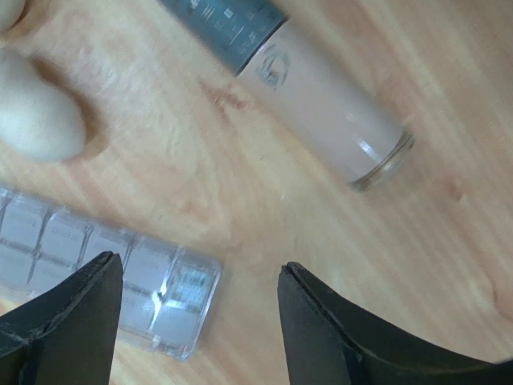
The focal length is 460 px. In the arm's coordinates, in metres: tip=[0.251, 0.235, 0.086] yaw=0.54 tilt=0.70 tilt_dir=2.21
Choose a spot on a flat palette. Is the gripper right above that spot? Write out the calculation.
Flat palette: at (73, 256)
Going straight down, the gripper lands at: (213, 226)
Error right in the image ≈ -0.066 m
Error up in the image ≈ -0.013 m
Image right, in the arm's axes = (cos(yaw), sin(yaw)) = (cos(0.54), sin(0.54)) = (0.858, 0.514)
Image up, in the arm's axes = (-sin(yaw), cos(yaw)) = (-0.514, 0.858)
Move = error right · image right + error up · image up = -0.066 · (0.858, 0.514) + (-0.013) · (-0.514, 0.858) = (-0.050, -0.045) m
Target = tip + move = (0.251, 0.235) + (-0.050, -0.045) = (0.201, 0.190) m
Length of the move = √((-0.050)² + (-0.045)²) = 0.067 m
Lined up (within 0.02 m)? 0.067 ≥ 0.02, so no
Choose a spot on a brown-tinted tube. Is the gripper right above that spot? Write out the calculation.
Brown-tinted tube: at (308, 91)
Going straight down, the gripper lands at: (213, 226)
Error right in the image ≈ 0.038 m
Error up in the image ≈ 0.060 m
Image right, in the arm's axes = (cos(yaw), sin(yaw)) = (cos(0.54), sin(0.54)) = (0.858, 0.514)
Image up, in the arm's axes = (-sin(yaw), cos(yaw)) = (-0.514, 0.858)
Move = error right · image right + error up · image up = 0.038 · (0.858, 0.514) + 0.060 · (-0.514, 0.858) = (0.002, 0.071) m
Target = tip + move = (0.251, 0.235) + (0.002, 0.071) = (0.253, 0.306) m
Length of the move = √(0.002² + 0.071²) = 0.071 m
Lined up (within 0.02 m)? 0.071 ≥ 0.02, so no
